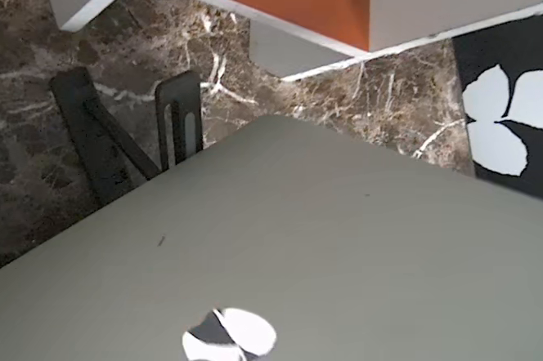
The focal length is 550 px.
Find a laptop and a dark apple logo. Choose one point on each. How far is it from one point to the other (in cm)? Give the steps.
Laptop: at (296, 318), depth ≈ 18.6 cm
Dark apple logo: at (231, 338), depth ≈ 18.2 cm
Offset in the image plane ≈ 2.3 cm
Depth offset = 18.6 - 18.2 = 0.4 cm
Total distance = √(offset in the image plane² + depth offset²) = √(2.3² + 0.4²) = 2.3 cm
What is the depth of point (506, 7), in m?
0.302
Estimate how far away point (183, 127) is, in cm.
30.3
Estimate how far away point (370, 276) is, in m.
0.198
